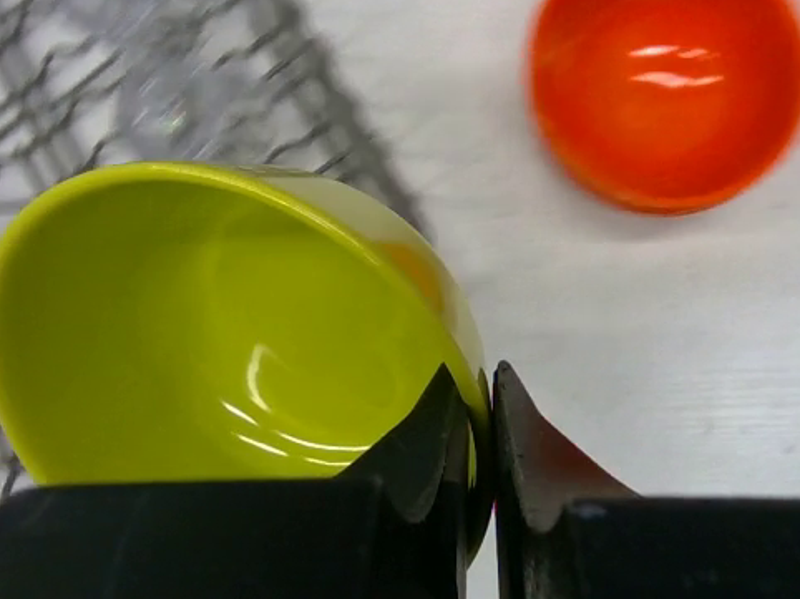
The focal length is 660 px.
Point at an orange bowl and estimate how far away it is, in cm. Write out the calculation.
Location: (673, 55)
Endpoints: (538, 16), (797, 127)
Size in the image = √((797 - 538)² + (127 - 16)²) = 282 px
Actual size ≈ 10.7 cm
Depth = focal length × actual size / size in the image = 660 × 10.7 / 282 = 25.0 cm
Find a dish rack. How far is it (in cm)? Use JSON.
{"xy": [52, 92], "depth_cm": 35.5}
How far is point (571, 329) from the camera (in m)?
0.32
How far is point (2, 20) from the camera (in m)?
0.36
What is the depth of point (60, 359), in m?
0.15
